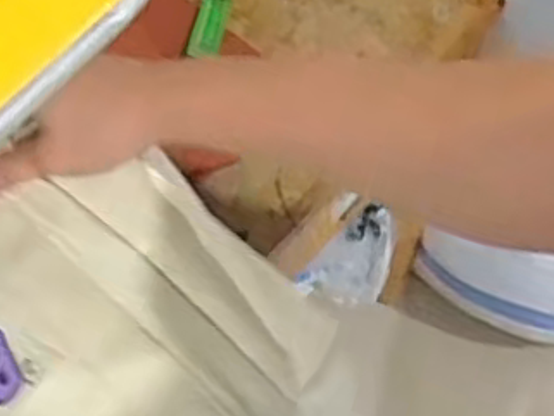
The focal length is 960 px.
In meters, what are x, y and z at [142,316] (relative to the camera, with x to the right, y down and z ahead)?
(-0.069, 0.055, 0.494)

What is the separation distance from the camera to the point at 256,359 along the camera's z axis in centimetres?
50.6

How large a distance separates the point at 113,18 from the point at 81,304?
0.21 m

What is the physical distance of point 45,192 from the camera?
20.61 inches

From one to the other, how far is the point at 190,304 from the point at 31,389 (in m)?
0.09

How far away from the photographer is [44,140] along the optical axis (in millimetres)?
505

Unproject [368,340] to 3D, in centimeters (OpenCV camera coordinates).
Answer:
(13.6, 19.8, 148.1)

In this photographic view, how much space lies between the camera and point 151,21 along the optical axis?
783 mm

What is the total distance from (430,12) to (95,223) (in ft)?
1.32

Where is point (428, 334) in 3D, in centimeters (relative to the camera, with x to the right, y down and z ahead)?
(22.7, 18.8, 148.7)

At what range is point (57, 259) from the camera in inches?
20.02

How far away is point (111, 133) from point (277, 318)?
0.13 m

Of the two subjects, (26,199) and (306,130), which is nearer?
(306,130)

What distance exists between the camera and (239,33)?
30.83 inches

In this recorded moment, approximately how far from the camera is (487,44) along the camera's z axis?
2.581ft

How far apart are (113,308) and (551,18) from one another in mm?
466

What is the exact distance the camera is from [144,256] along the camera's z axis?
0.51m

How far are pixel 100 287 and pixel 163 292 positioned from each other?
32 mm

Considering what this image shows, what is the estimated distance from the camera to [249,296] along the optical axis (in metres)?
0.53
